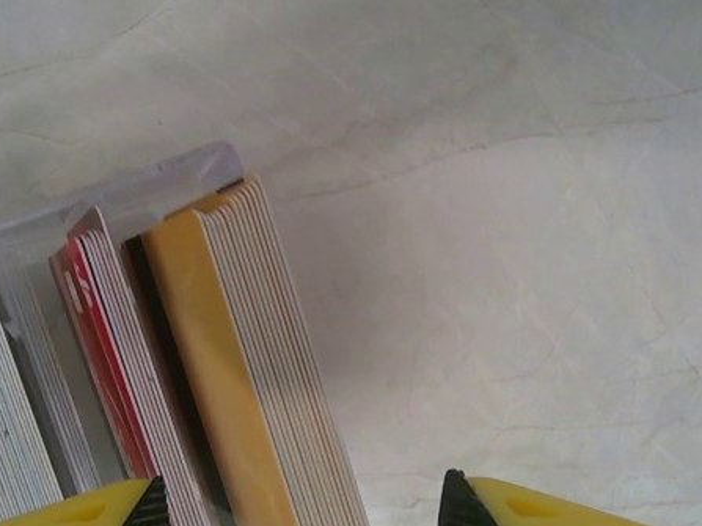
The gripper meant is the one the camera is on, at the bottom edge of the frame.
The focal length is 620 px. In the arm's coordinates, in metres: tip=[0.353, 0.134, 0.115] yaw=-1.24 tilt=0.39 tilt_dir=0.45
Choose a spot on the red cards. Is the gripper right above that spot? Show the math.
Red cards: at (106, 324)
Going straight down, the gripper lands at: (309, 448)
Offset right in the picture ≈ -0.044 m
Offset up in the picture ≈ 0.023 m
Picture right, in the arm's axes = (cos(yaw), sin(yaw)) = (cos(-1.24), sin(-1.24)) = (0.325, -0.946)
Picture up, in the arm's axes = (-sin(yaw), cos(yaw)) = (0.946, 0.325)
Move = offset right * picture right + offset up * picture up = -0.044 * (0.325, -0.946) + 0.023 * (0.946, 0.325) = (0.007, 0.049) m
New position = tip + move = (0.353, 0.134) + (0.007, 0.049) = (0.360, 0.183) m
Distance to move = sqrt(0.007^2 + 0.049^2) = 0.049 m
Lined up (within 0.02 m)? 0.049 >= 0.02, so no
